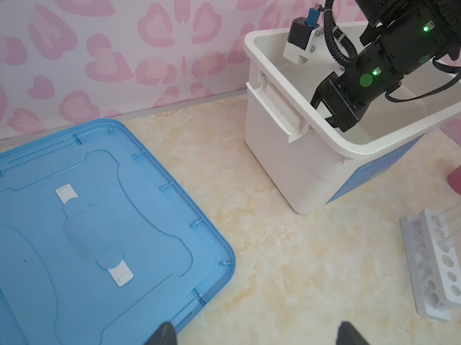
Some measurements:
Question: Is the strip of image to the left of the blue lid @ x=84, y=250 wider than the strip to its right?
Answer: No

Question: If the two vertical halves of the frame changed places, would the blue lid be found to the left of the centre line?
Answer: No

